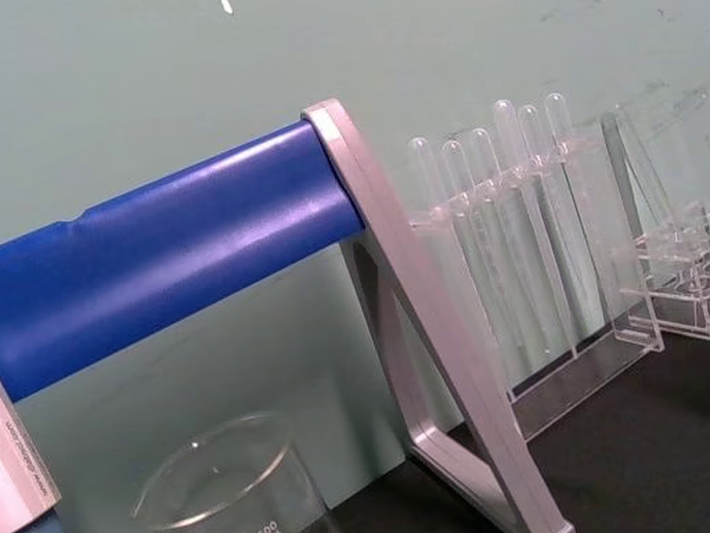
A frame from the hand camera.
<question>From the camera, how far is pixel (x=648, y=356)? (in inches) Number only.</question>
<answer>17.8</answer>
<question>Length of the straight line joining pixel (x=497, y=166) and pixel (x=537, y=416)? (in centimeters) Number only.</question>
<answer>20.4</answer>
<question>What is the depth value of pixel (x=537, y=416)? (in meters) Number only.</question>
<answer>0.430</answer>
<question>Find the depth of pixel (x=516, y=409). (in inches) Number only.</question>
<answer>16.9</answer>
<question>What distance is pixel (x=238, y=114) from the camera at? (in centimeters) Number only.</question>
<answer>42.6</answer>
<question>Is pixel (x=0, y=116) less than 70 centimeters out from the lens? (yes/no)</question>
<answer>Yes.</answer>
